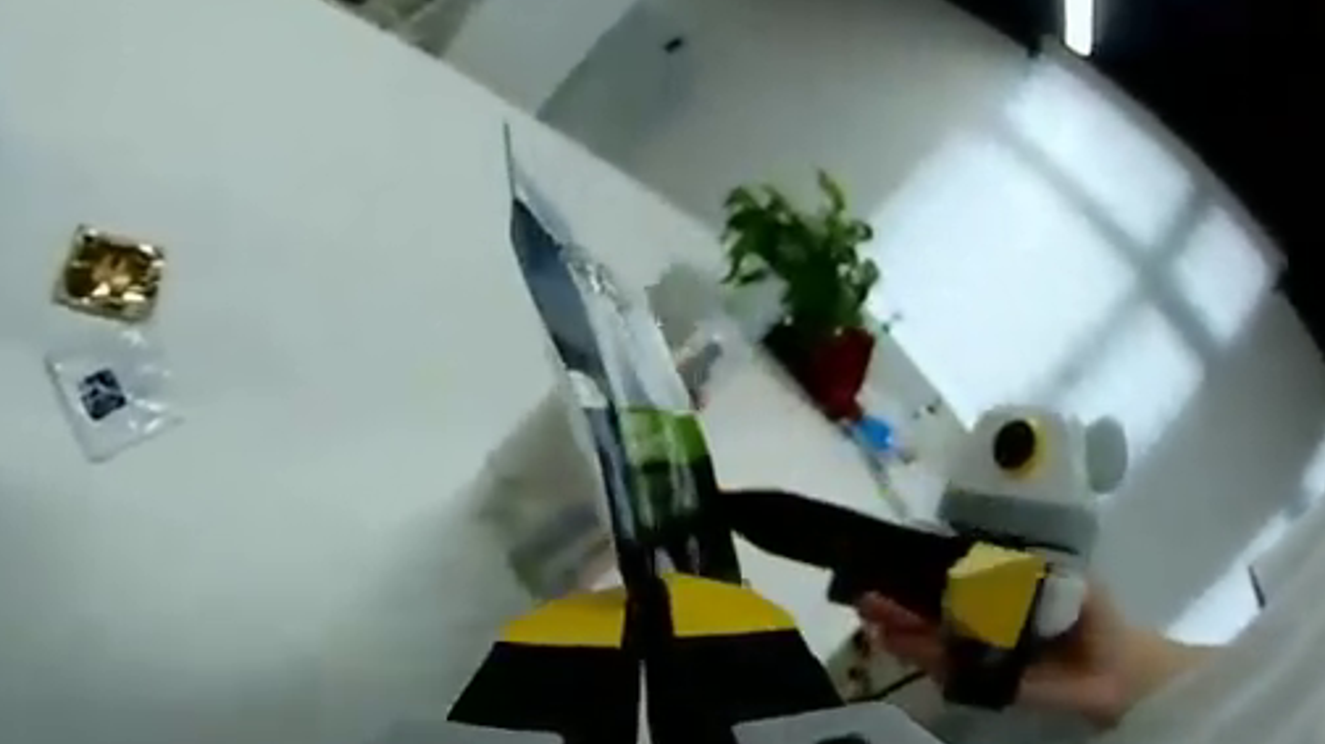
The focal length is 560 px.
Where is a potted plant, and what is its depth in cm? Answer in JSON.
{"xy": [782, 245], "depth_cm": 102.5}
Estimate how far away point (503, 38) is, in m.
2.661
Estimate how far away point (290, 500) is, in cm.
22.3
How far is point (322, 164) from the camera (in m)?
0.449
